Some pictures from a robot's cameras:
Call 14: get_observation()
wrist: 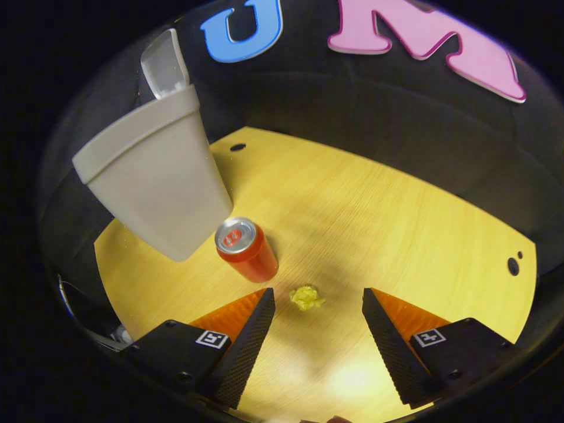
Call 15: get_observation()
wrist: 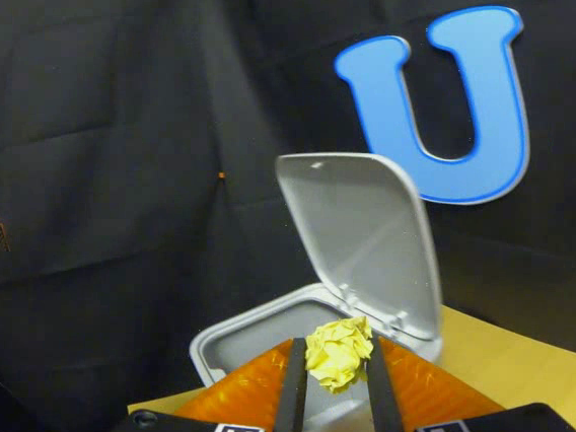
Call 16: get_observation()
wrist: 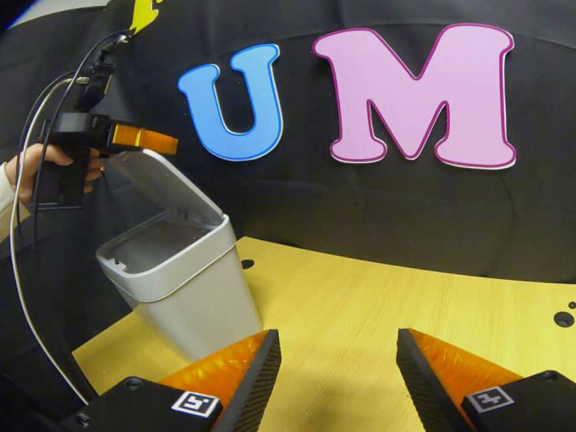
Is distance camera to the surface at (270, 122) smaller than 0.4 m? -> no
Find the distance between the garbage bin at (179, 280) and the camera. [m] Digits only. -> 0.353
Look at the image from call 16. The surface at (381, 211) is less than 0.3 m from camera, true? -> no
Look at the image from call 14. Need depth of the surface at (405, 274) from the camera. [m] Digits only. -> 0.259
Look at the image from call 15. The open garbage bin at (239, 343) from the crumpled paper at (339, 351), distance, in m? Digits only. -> 0.285
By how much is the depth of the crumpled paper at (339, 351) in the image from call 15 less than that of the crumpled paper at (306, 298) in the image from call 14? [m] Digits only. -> 0.129
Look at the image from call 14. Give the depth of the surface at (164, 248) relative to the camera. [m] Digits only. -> 0.289
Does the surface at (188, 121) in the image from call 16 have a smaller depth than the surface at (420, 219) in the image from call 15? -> no
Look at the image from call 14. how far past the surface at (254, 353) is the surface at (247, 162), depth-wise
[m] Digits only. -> 0.454
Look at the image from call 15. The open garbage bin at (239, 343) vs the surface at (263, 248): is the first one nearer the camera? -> yes
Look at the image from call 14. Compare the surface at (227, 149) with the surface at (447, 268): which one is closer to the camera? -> surface at (447, 268)
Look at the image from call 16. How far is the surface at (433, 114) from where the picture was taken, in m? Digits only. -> 0.383
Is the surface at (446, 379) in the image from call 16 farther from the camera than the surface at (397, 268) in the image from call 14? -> no
